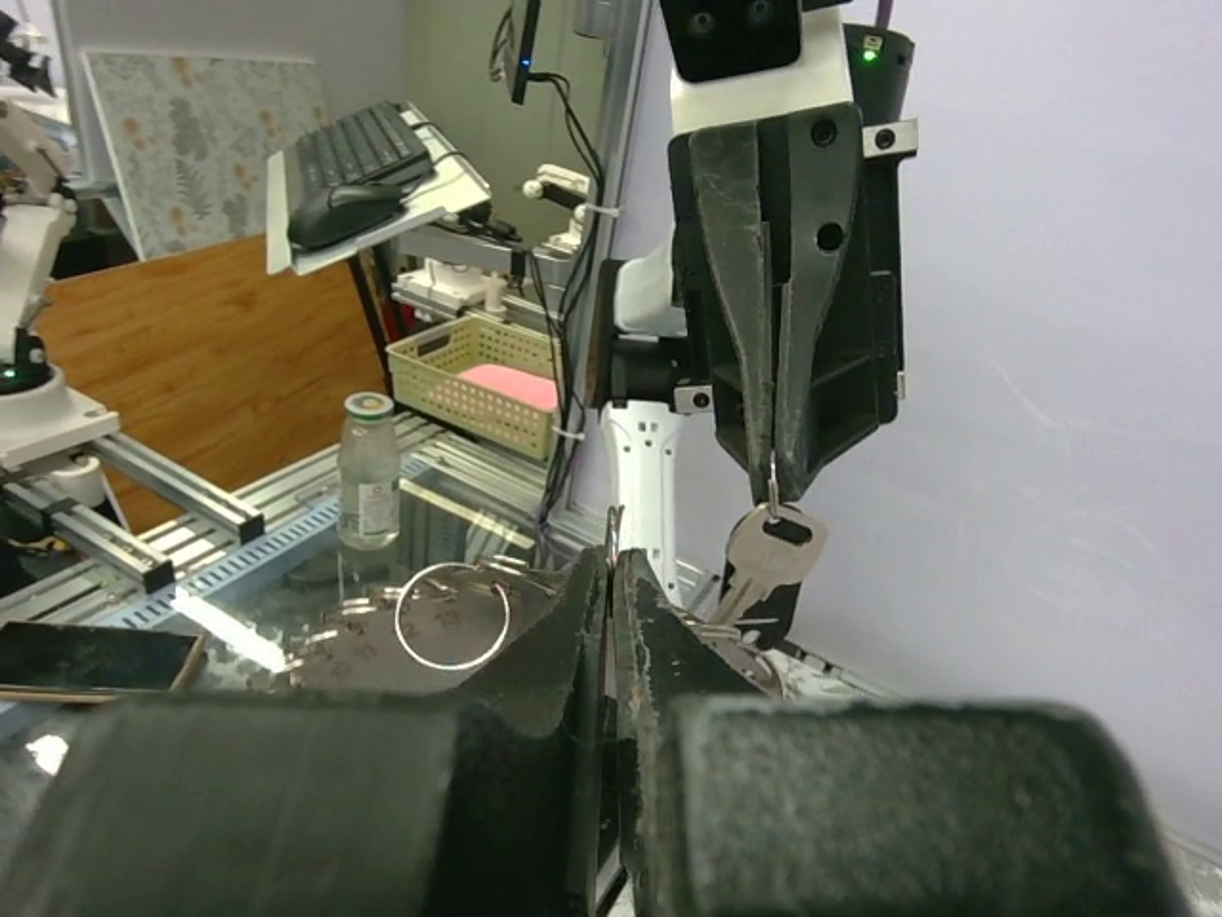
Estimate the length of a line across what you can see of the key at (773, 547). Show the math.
Real size ≈ 3.1 cm
Edge pixels: (719, 602), (806, 516)
Apparent size = √((806 − 719)² + (602 − 516)²) = 122 px
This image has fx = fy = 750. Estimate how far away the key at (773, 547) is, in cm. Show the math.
Distance = focal length × real size / apparent size = 750 × 3.1 / 122 = 19.1 cm
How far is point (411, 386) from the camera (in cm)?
109.3
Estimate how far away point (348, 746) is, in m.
0.033
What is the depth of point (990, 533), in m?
0.717
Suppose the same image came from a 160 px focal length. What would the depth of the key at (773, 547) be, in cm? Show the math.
Distance = focal length × real size / apparent size = 160 × 3.1 / 122 = 4.1 cm
